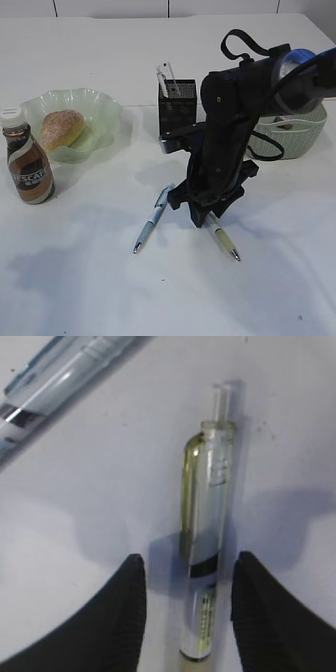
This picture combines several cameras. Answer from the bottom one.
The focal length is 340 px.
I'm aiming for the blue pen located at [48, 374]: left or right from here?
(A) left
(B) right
(A)
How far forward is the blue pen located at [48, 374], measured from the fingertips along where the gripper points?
0.7 centimetres
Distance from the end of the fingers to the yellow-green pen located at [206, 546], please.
1.3 centimetres
